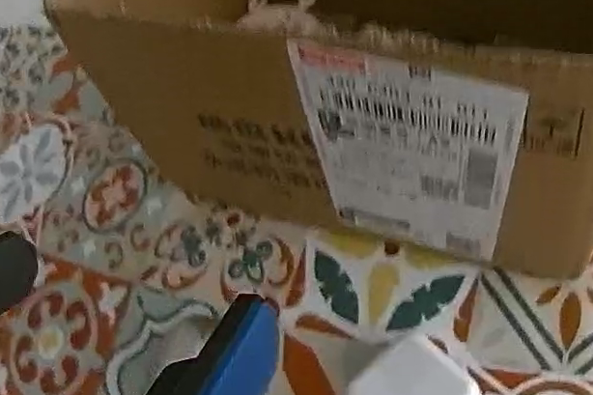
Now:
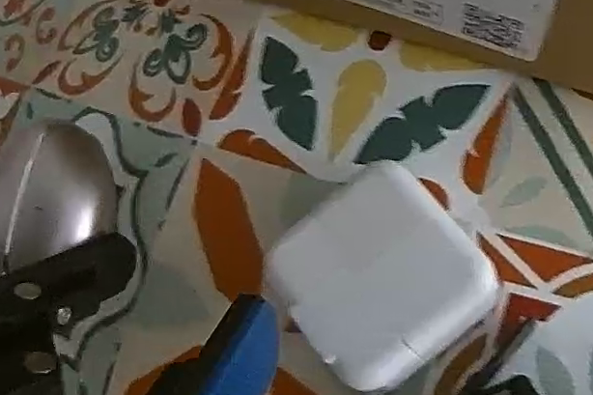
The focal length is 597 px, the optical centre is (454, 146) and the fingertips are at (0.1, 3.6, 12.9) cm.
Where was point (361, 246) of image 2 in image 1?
[400, 380]
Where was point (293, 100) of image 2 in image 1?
[340, 293]
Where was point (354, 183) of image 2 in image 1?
[393, 345]
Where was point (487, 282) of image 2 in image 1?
[475, 394]
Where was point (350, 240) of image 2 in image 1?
[393, 378]
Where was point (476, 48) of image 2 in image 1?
[454, 254]
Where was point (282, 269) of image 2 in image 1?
out of view
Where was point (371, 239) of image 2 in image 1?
[405, 376]
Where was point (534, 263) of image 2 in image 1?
[503, 380]
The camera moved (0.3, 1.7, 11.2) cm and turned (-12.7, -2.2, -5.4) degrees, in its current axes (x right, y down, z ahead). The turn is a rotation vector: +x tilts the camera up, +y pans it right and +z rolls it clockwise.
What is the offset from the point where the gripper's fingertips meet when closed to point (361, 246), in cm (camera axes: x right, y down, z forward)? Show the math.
Same point in image 1: (400, 380)
Lens distortion: noticeable, but triangulation still works here
Without the rotation = (400, 380) rotated by (12.7, 2.2, 5.4) degrees = (411, 232)
Shift in x = 411 - 361 = 50 px
Pixels from centre = 411 - 454 = -43 px
Depth = (focal length * move right - pixels from centre * move ahead) / shift = (597 * 0.3 - (-43) * 11.2) / 50 = (179.1 - (-481.6)) / 50 = 660.7 / 50 = 13.2 cm
Right of the camera = (x - centre x) * depth / focal length = (361 - 454) * 13.2 / 597 = -2.1 cm
Down from the camera = (y - centre y) * depth / focal length = (246 - 146) * 13.2 / 597 = 2.2 cm
Offset = (right, down, depth) - fingertips = (-2.1, 2.2, 13.2) - (0.1, 3.6, 12.9) = (-2.2, -1.4, 0.3) cm
Would the fingertips close on that exact spot? maybe
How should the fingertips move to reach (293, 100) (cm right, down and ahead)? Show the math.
Same point in image 1: (340, 293)
Lens distortion: small
Without the rotation = (340, 293) rotated by (12.7, 2.2, 5.4) degrees = (360, 148)
Shift in x = 360 - 293 = 67 px
Pixels from centre = 360 - 454 = -94 px
Depth = (focal length * move right - pixels from centre * move ahead) / shift = (597 * 0.3 - (-94) * 11.2) / 67 = (179.1 - (-1052.8)) / 67 = 1231.9 / 67 = 18.4 cm
Right of the camera ~ -5.1 cm
Down from the camera ~ -1.5 cm
Offset = (right, down, depth) - fingertips = (-5.1, -1.5, 18.4) - (0.1, 3.6, 12.9) = (-5.2, -5.1, 5.5) cm
Would the fingertips close on that exact spot? no
